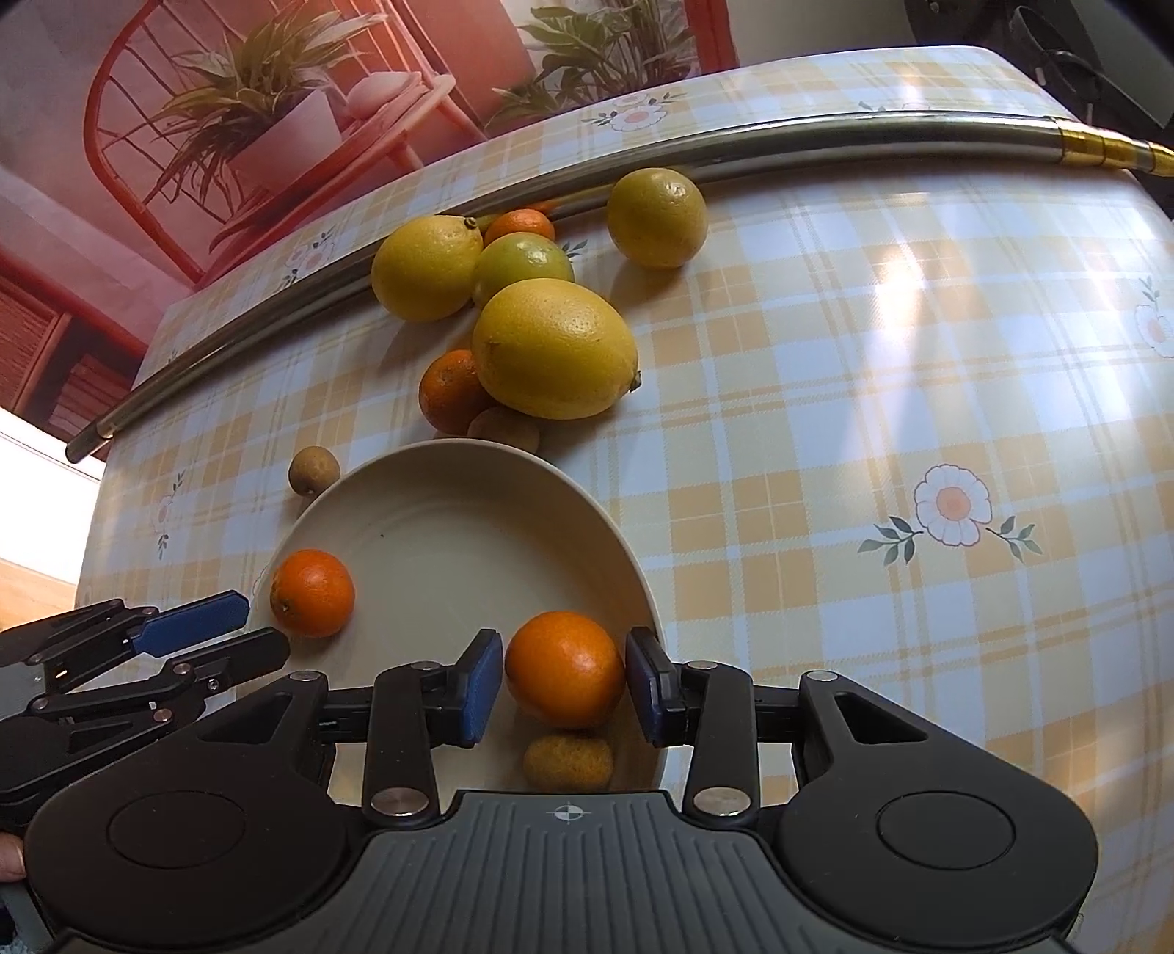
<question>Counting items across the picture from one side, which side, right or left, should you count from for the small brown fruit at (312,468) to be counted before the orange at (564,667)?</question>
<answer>left</answer>
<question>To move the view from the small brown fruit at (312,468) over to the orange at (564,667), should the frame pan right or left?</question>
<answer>right</answer>
